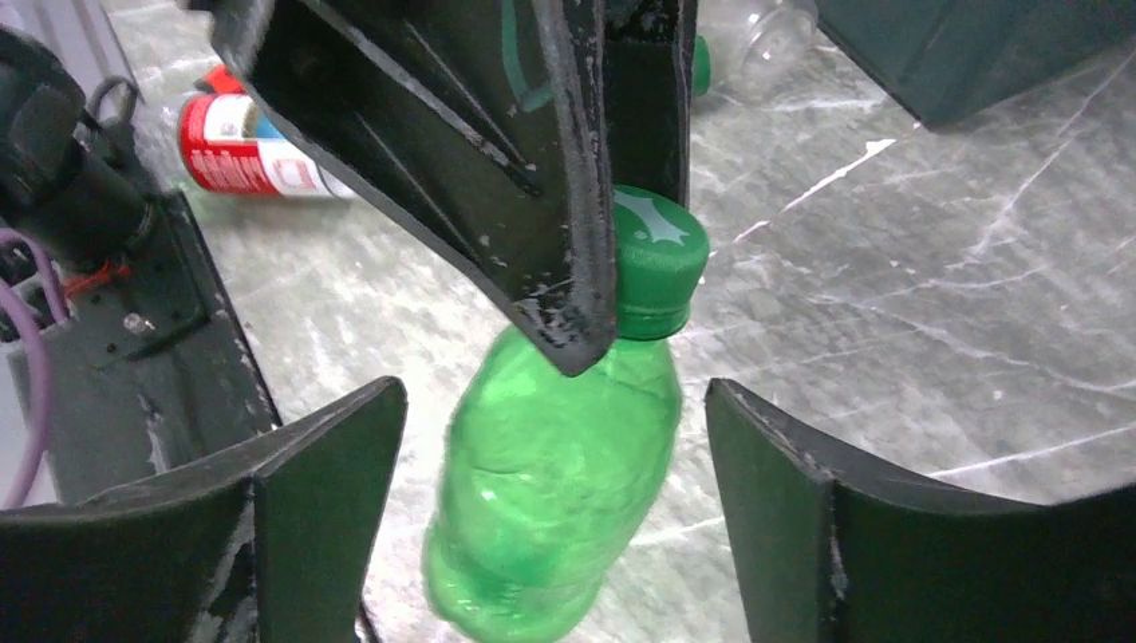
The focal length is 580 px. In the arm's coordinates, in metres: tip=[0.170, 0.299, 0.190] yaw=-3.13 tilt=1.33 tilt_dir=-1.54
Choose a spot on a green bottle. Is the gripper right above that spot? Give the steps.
Green bottle: at (561, 441)
Spot straight below the gripper: (556, 391)
Gap right in the image ≈ 0.005 m
Gap up in the image ≈ -0.018 m
Image right, in the arm's axes = (cos(yaw), sin(yaw)) = (cos(-3.13), sin(-3.13)) = (-1.000, -0.012)
Image up, in the arm's axes = (-sin(yaw), cos(yaw)) = (0.012, -1.000)
Move = gap right · image right + gap up · image up = 0.005 · (-1.000, -0.012) + (-0.018) · (0.012, -1.000) = (-0.005, 0.018) m
Goal = tip + move = (0.170, 0.299) + (-0.005, 0.018) = (0.165, 0.317) m
Length of the move = √((-0.005)² + 0.018²) = 0.019 m
Lined up (within 0.02 m)? 0.019 < 0.02, so yes
